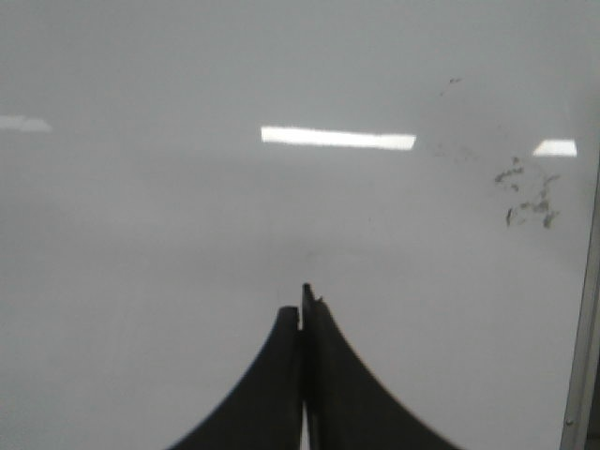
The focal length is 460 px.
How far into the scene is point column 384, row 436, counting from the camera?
6.3 cm
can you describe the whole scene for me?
a smooth white surface, likely a whiteboard, fills nearly the whole view, with bright light reflections across its upper part. there are some dark smudges toward the upper right and a greyish edge running down the right side. a dark pointed gripper shape pokes up from the bottom middle.
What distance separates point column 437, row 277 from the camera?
37.4 cm
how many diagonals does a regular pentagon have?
a regular pentagon has five diagonals.
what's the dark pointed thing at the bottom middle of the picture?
probably the gripper's fingers
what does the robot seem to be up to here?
it looks like it may be about to wipe the dark smudges off a white board.
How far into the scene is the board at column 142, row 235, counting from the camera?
36.5 cm
